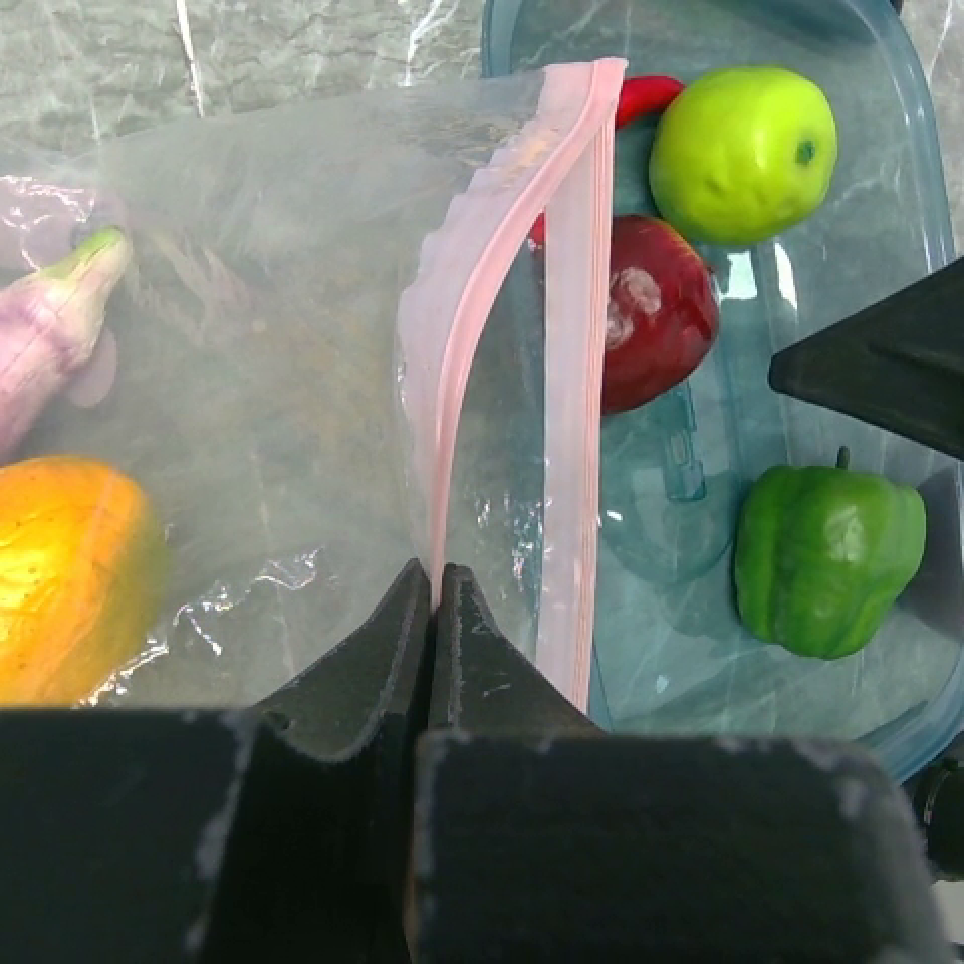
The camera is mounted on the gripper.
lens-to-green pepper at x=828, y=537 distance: 13.9 in.
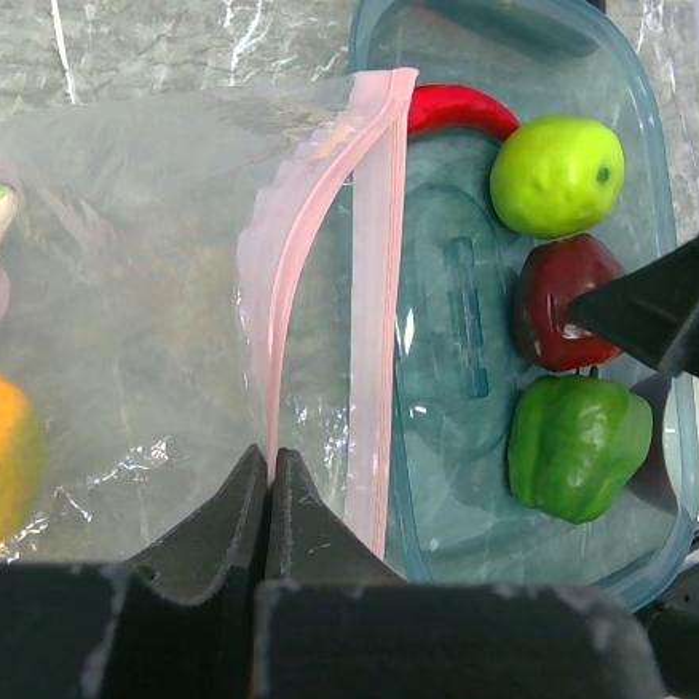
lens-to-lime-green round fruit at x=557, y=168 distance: 14.6 in.
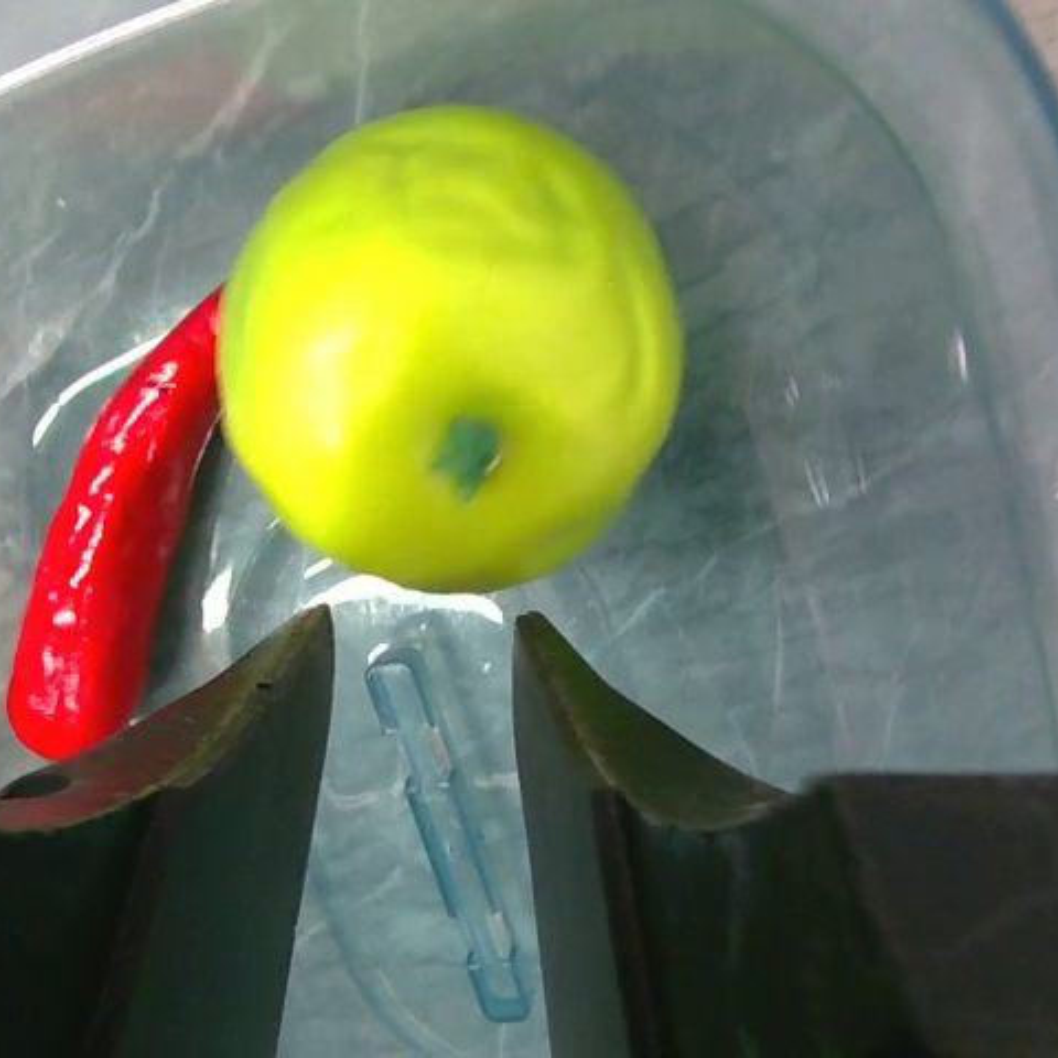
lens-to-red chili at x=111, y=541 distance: 7.4 in.
